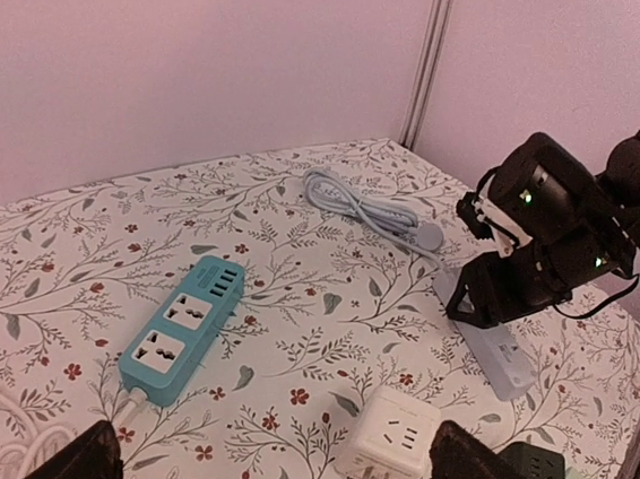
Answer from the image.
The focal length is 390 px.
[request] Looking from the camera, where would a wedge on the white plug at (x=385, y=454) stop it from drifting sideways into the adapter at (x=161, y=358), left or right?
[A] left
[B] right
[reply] A
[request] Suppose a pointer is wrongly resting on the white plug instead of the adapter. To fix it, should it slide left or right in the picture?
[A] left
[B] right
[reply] A
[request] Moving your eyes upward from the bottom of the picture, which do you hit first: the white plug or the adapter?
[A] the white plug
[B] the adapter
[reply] A
